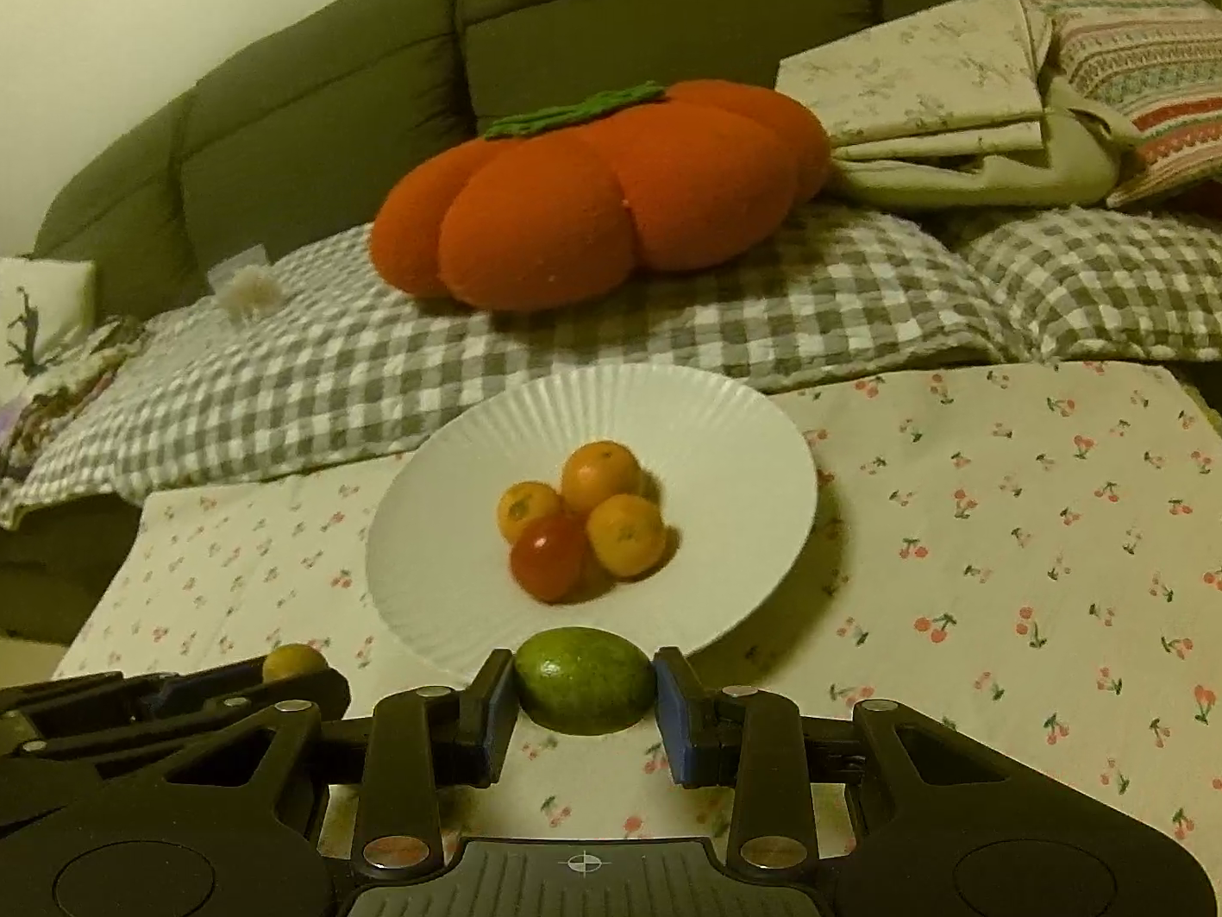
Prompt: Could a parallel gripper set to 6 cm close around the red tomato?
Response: Yes.

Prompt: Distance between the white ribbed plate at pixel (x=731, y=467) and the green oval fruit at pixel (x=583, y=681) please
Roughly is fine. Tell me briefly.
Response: Estimated: 20 cm.

